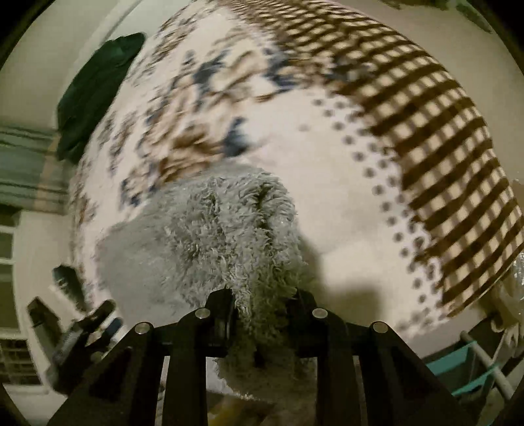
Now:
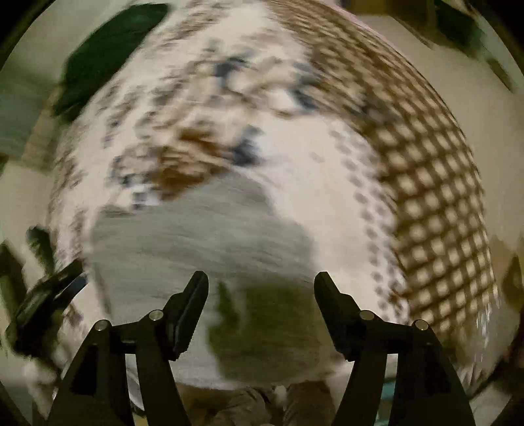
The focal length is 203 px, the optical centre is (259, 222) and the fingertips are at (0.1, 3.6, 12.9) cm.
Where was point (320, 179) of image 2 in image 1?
[312, 148]
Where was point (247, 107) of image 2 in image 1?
[228, 102]
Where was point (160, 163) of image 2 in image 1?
[162, 175]
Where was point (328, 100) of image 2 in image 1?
[303, 74]
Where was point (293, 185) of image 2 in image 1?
[287, 161]
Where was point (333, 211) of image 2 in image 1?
[333, 177]
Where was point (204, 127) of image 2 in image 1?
[194, 131]
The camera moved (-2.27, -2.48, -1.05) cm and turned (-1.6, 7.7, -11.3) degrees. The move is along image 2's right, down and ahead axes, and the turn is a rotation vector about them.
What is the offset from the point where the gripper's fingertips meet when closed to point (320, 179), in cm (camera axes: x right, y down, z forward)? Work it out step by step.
In image 1: (312, 148)
Lens distortion: too large to triangulate
Estimated depth ≈ 20.1 cm
Right of the camera ≈ 6.4 cm
Down from the camera ≈ -4.4 cm
Offset = (right, down, depth) - fingertips = (6.4, -4.4, 20.1) - (0.1, 3.6, 12.9) = (6.3, -8.0, 7.2) cm
Is that point where the fingertips would close? no
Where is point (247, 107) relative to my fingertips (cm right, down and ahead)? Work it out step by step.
In image 1: (228, 102)
Lens distortion: too large to triangulate
Estimated depth ≈ 24.5 cm
Right of the camera ≈ -1.7 cm
Down from the camera ≈ -15.6 cm
Offset = (right, down, depth) - fingertips = (-1.7, -15.6, 24.5) - (0.1, 3.6, 12.9) = (-1.8, -19.2, 11.6) cm
Is that point where the fingertips would close? no
